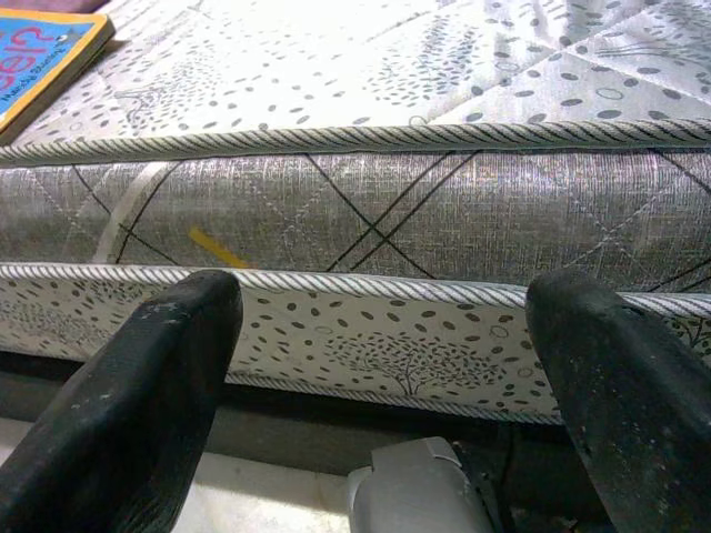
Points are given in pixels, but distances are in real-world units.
Pixel <666, 313> lies at a distance from pixel <501, 207> of about 3 inches.
Comparing pixel <530, 309> with pixel <306, 481>, the object at greater depth is pixel <306, 481>.
The straight-line distance between pixel <299, 159> and pixel <530, 309> is 6 inches.
